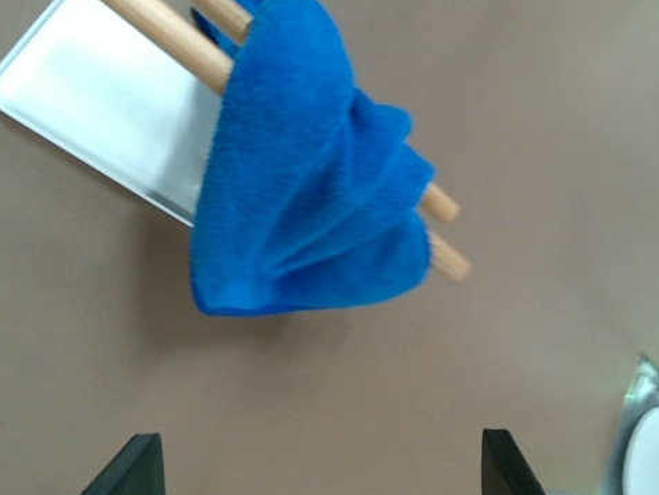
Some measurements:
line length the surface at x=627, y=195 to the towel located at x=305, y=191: 51 centimeters
